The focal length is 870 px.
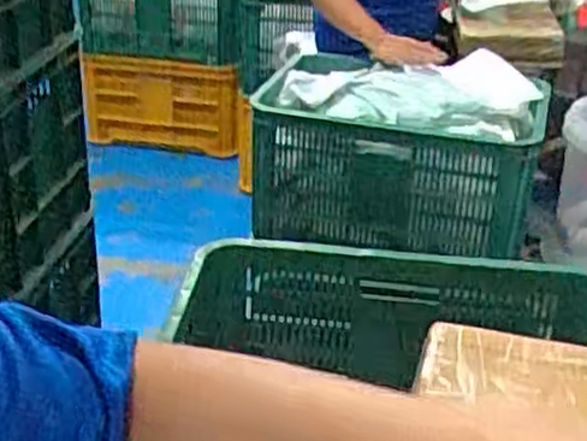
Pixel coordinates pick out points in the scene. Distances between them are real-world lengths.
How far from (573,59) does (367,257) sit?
1.22m

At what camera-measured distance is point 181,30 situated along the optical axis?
7.446 ft

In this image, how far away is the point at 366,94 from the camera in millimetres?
1625

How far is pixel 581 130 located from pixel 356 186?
420 millimetres

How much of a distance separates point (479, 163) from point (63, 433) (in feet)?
4.04

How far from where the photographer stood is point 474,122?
4.982 feet

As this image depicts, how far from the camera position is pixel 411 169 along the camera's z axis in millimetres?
1478

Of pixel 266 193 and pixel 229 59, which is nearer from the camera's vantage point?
pixel 266 193

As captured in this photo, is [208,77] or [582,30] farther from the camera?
[208,77]

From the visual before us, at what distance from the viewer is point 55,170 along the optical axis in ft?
4.00

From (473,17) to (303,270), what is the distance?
0.99 metres

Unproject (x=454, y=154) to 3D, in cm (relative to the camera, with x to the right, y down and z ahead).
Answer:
(26.5, -10.8, 145.5)

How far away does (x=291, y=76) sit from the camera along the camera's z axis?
1.71 metres

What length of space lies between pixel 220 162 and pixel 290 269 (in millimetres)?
1302

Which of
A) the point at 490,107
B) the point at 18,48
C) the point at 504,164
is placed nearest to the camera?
the point at 18,48

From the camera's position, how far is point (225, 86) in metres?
2.33

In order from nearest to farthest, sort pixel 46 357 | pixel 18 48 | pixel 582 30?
pixel 46 357
pixel 18 48
pixel 582 30

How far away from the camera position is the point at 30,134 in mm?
1162

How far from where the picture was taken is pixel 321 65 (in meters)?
1.72

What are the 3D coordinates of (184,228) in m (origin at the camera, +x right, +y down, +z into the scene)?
(-0.277, 0.020, 2.222)

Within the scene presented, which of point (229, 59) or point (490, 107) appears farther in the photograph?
point (229, 59)

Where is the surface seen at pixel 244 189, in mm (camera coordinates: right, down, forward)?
(-133, -84, 2392)

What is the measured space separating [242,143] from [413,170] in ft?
3.35
